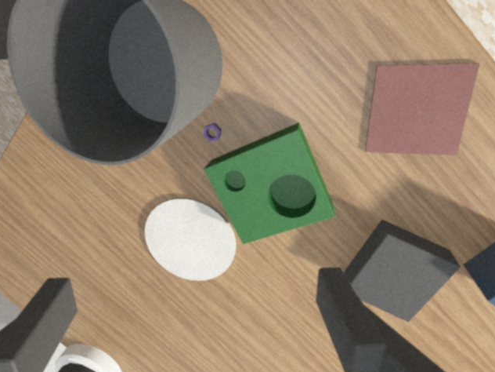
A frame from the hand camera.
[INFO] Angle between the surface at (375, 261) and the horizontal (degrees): 0 deg
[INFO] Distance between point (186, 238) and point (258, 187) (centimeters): 10.2 cm
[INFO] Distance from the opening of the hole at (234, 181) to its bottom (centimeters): 0.8 cm
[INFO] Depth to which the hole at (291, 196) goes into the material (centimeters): 1.7 cm
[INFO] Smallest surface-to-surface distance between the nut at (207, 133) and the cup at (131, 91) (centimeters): 1.0 cm
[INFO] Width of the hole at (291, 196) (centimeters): 3.7 cm
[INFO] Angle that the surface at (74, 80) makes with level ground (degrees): 88 deg
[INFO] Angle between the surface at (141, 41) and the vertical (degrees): 90 deg
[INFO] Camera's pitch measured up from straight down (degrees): 25 deg
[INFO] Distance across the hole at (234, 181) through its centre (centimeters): 1.8 cm
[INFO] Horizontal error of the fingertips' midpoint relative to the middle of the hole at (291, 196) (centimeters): 4.2 cm
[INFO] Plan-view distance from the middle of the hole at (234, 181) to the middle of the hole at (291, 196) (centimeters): 4.6 cm
